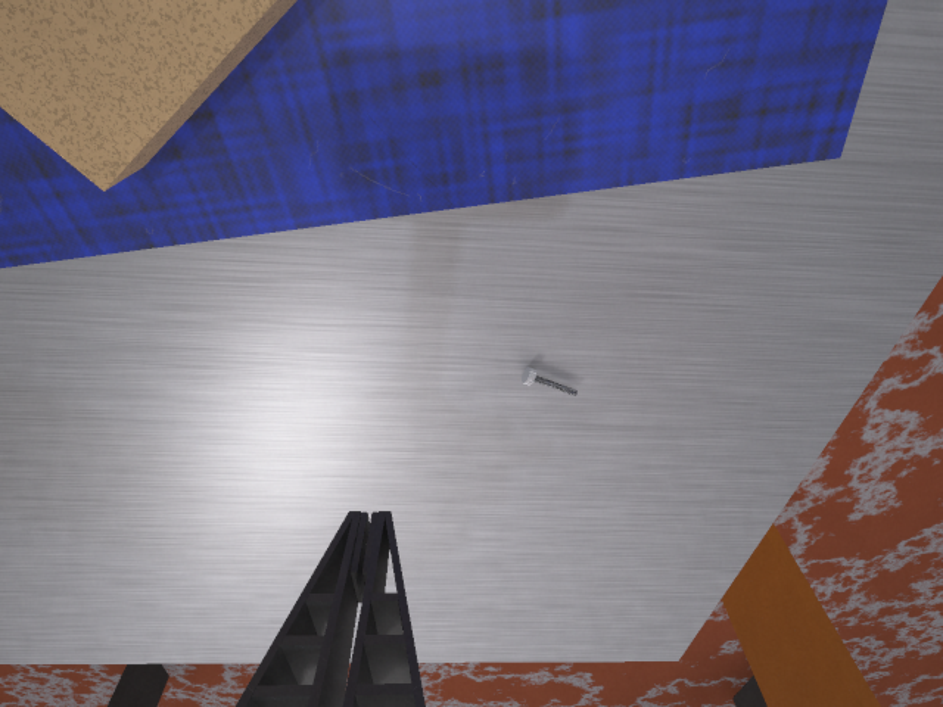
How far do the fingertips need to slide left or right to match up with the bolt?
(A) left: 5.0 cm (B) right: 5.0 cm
B
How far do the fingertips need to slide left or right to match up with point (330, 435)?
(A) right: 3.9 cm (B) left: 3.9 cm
B
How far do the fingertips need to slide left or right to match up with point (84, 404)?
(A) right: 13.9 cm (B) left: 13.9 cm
B
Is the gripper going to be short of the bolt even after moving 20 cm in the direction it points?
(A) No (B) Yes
A
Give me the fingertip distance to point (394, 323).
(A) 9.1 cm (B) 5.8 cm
A
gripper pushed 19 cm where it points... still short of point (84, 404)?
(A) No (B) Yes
A
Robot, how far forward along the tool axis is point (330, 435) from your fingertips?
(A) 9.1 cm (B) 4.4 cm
A
